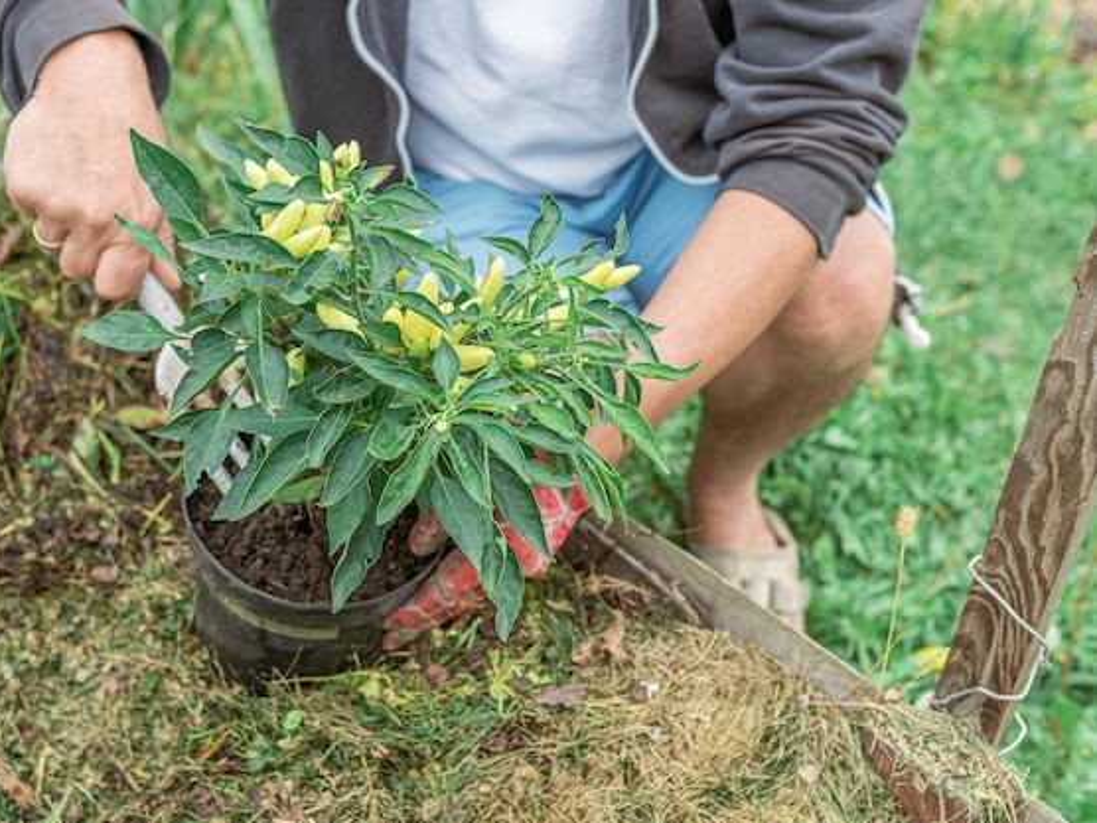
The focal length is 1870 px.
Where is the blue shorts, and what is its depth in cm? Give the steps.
Pixel: (592, 218)
Edges: (438, 218), (892, 222)
Size in the image = sqrt((892 - 438)^2 + (222 - 218)^2) = 454 px
True size: about 40.5 cm
Depth = focal length * true size / size in the image = 1870 * 40.5 / 454 = 166.8 cm
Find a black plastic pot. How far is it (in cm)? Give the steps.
Pixel: (283, 624)
Edges: (196, 610), (379, 642)
Size in the image = sqrt((379 - 196)^2 + (642 - 610)^2) = 186 px
True size: about 14.3 cm
Depth = focal length * true size / size in the image = 1870 * 14.3 / 186 = 143.8 cm
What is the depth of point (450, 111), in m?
1.644
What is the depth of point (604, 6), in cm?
156.7
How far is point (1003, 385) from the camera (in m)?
2.091
